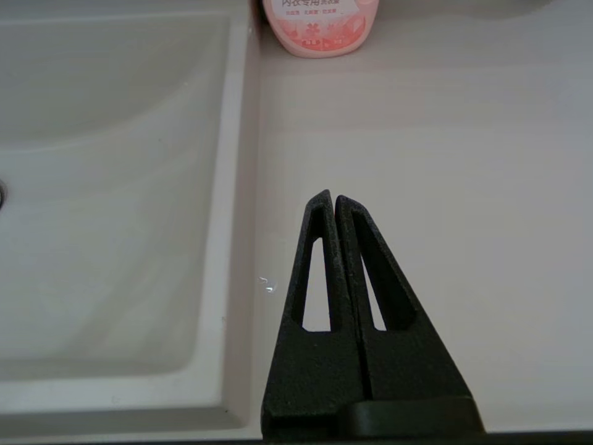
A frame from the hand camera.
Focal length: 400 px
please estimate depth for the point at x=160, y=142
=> 31.8 centimeters or so.
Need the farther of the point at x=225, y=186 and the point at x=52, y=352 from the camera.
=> The point at x=52, y=352 is more distant.
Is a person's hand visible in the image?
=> No, none is visible.
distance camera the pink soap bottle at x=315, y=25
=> I'd estimate 28.2 centimeters.
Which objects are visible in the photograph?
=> A sink, a countertop, a pink bottle and a black gripper.
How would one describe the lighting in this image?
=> Rather dim and soft.
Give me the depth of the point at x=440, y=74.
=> Close to 31.2 centimeters.
